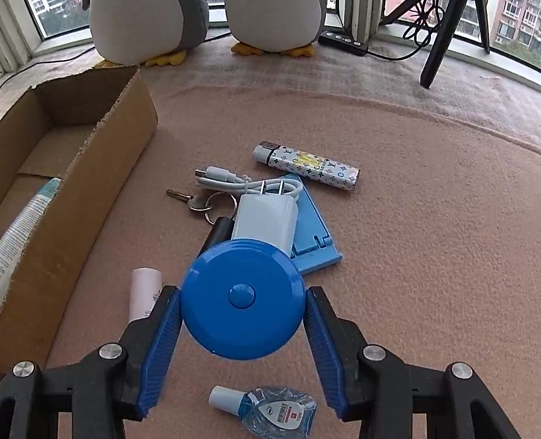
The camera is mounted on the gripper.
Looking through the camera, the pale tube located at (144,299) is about 16.3 cm away.
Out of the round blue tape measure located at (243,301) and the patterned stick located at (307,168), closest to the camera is the round blue tape measure.
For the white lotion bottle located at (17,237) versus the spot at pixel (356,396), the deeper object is the white lotion bottle located at (17,237).
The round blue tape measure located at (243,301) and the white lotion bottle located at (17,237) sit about 18.6 cm from each other.
